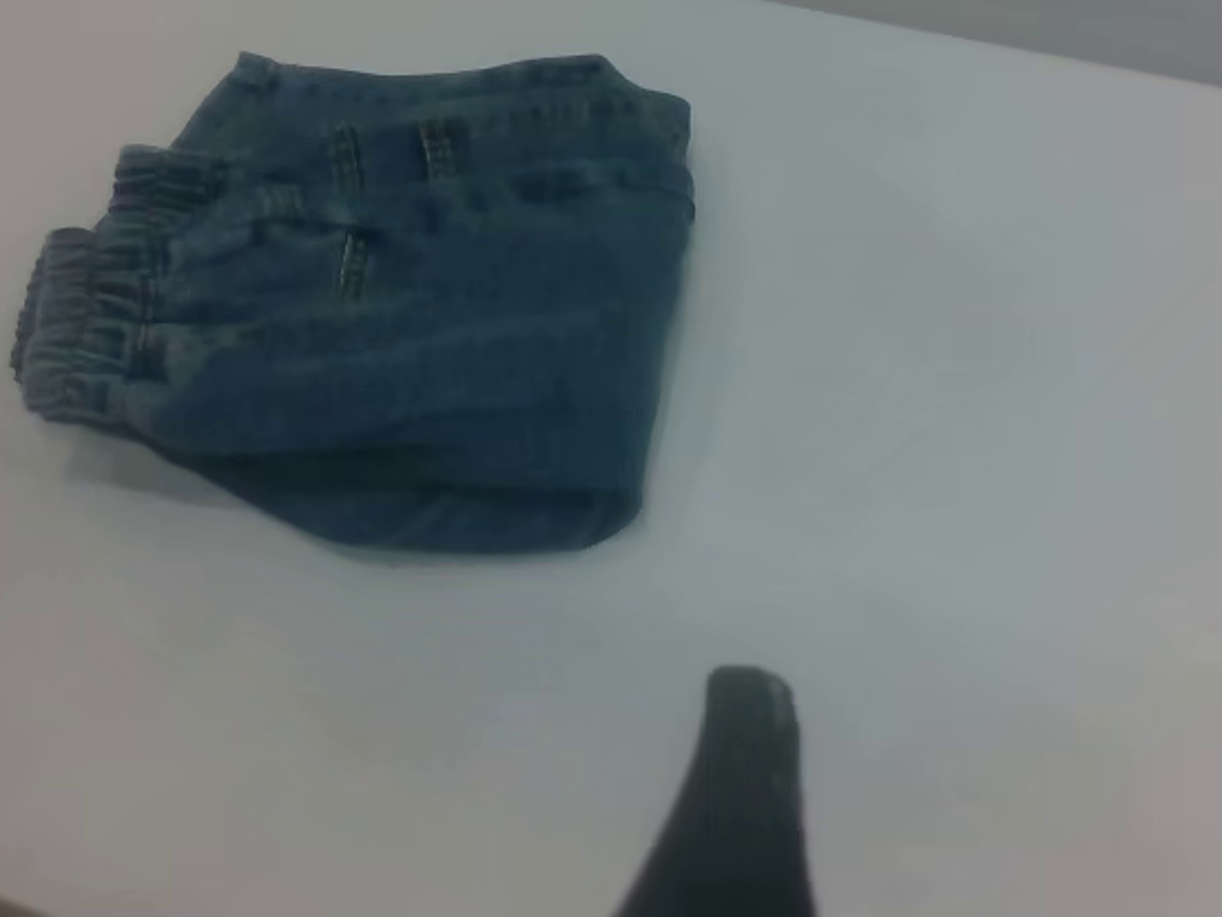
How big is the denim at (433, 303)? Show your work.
Physical span: about 26.6 cm
Endpoints: (25, 301), (674, 305)
Span in pixels = sqrt((674 - 25)^2 + (305 - 301)^2) = 649 px
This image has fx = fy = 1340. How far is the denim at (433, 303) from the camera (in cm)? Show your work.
Depth = focal length * physical span / span in pixels = 1340 * 26.6 / 649 = 54.9 cm
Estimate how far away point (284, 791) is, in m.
0.47
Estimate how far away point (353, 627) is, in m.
0.51
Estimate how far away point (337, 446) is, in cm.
52.4
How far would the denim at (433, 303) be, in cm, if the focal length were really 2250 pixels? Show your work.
Depth = focal length * physical span / span in pixels = 2250 * 26.6 / 649 = 92.2 cm
